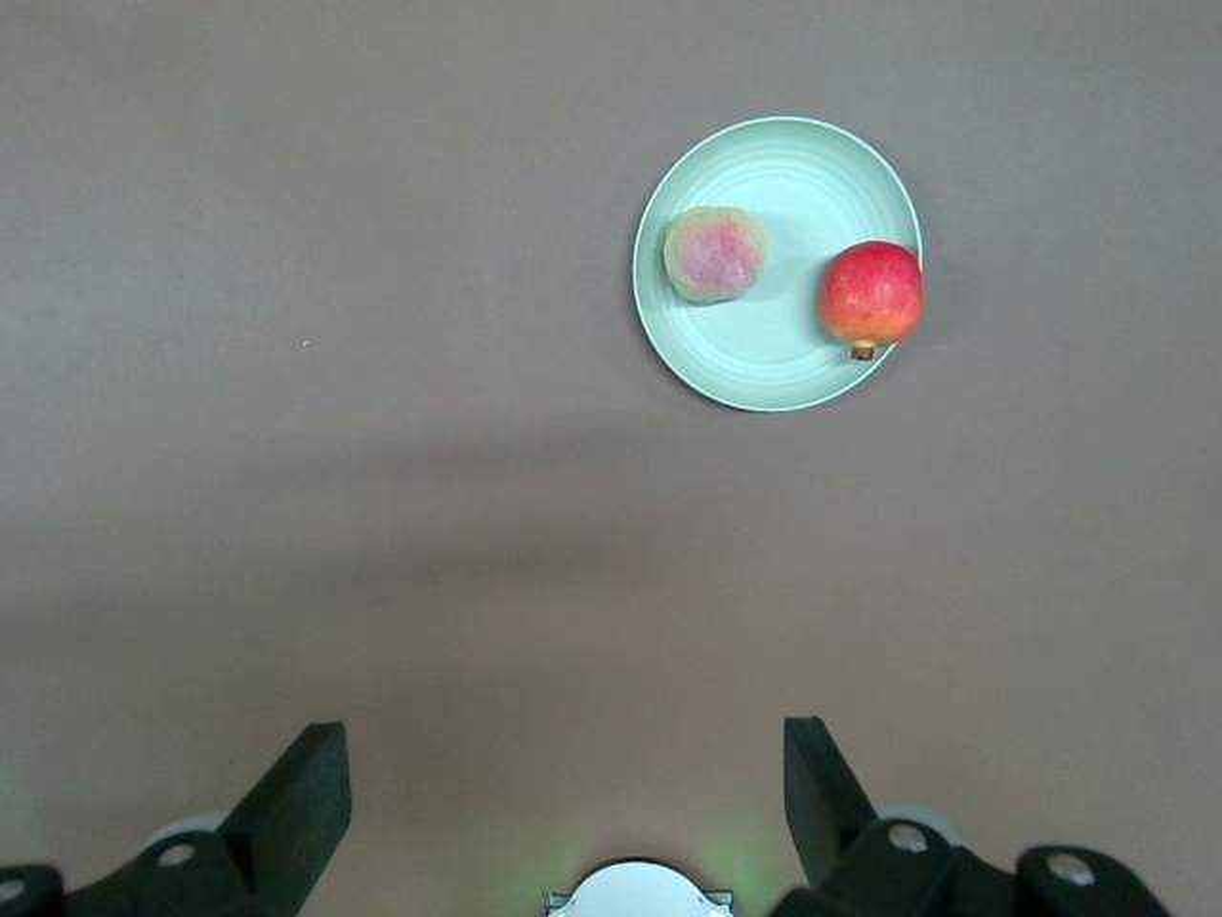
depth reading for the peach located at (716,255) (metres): 0.54
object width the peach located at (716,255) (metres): 0.07
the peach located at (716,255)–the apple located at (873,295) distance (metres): 0.12
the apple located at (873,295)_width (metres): 0.07
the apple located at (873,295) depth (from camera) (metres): 0.53
